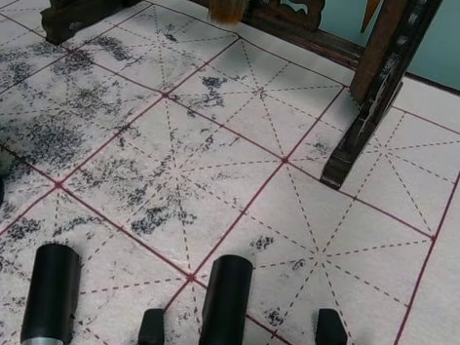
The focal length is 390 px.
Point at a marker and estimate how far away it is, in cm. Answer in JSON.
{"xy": [53, 292], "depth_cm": 17.2}
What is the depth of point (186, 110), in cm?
27.0
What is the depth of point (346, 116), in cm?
27.7
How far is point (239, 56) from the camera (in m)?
0.312
